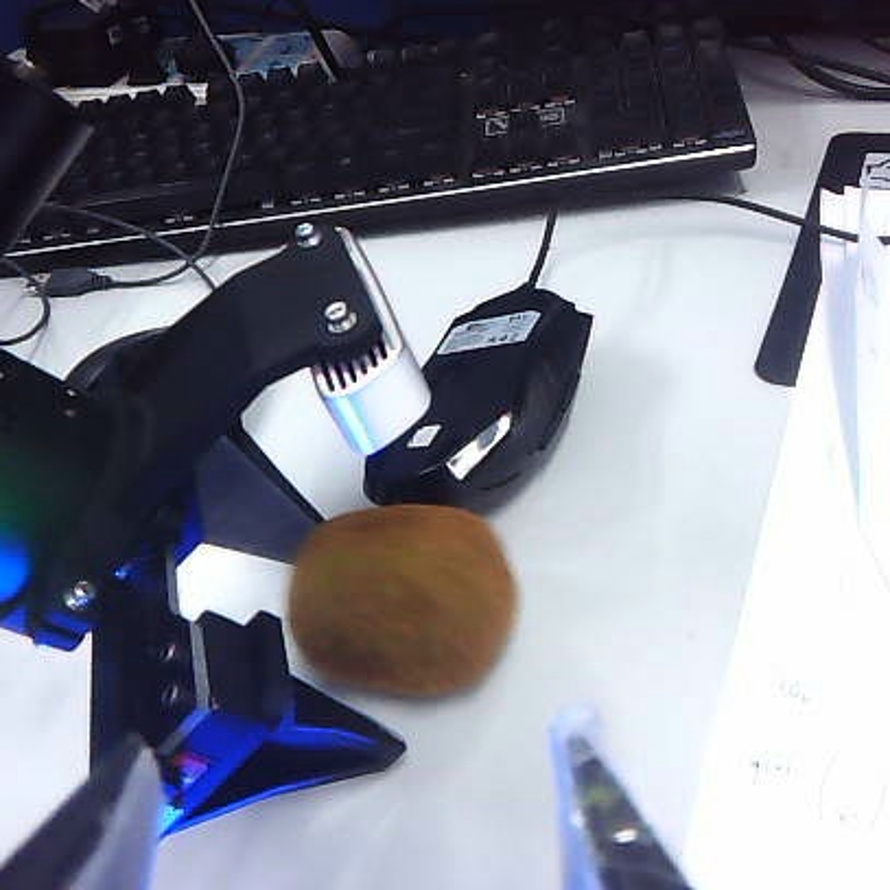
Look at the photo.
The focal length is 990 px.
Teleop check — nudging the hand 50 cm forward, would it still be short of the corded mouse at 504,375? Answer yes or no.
no
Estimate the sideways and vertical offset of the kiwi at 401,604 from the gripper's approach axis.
left: 0.8 cm, down: 12.7 cm
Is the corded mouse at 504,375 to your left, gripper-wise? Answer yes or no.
no
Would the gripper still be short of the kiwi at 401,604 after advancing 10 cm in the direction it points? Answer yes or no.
yes
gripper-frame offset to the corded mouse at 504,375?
right: 2.3 cm, down: 10.6 cm, forward: 23.5 cm
